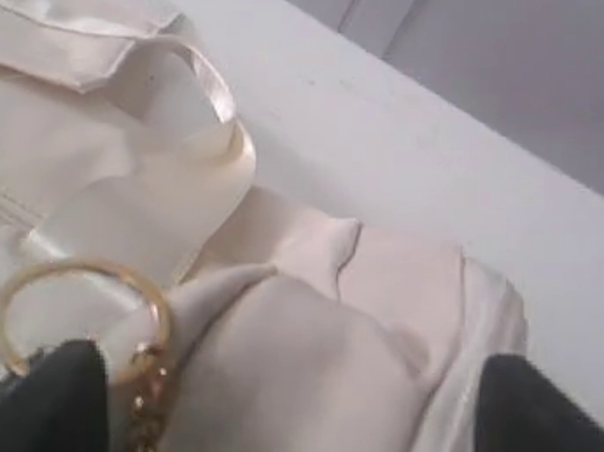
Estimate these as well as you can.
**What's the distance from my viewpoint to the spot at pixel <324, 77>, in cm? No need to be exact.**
47 cm from the camera.

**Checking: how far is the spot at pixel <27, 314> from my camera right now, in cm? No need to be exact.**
I'd estimate 26 cm.

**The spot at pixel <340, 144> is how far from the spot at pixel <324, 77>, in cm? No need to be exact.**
About 5 cm apart.

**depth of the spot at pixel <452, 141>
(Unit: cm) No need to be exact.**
It's roughly 48 cm from the lens.

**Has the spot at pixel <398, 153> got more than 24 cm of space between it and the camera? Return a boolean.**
True

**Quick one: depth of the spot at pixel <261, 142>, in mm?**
The depth is 436 mm.

